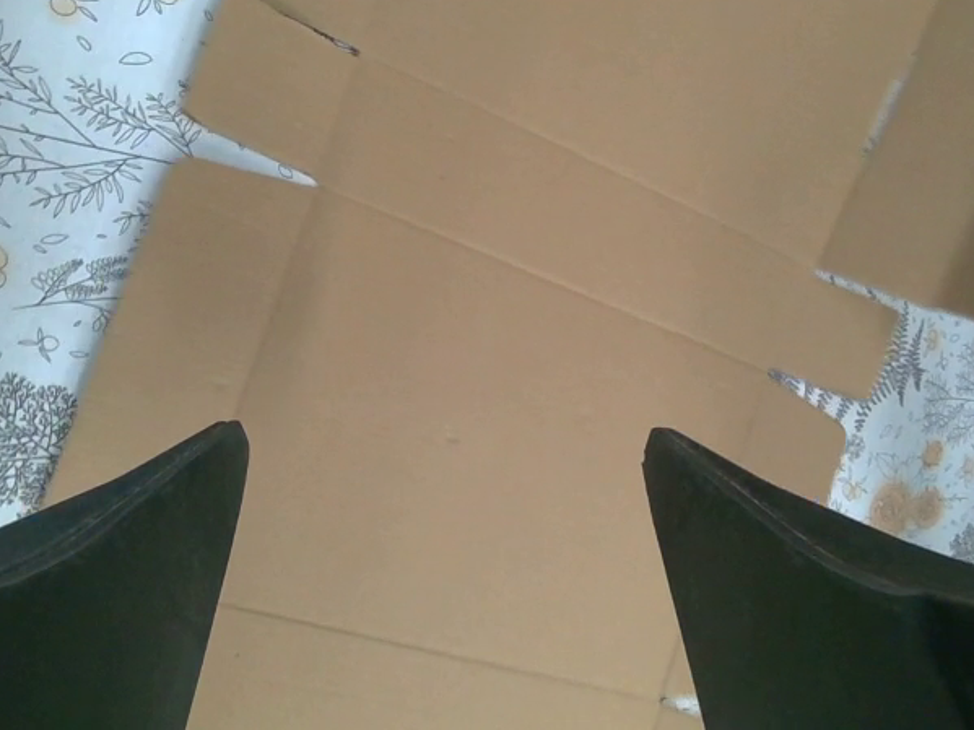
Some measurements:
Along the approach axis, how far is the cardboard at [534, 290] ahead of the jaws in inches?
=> 6.1
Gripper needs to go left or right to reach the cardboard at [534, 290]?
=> right
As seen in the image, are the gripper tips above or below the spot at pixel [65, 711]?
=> above
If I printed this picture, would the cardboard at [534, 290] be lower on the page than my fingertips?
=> no
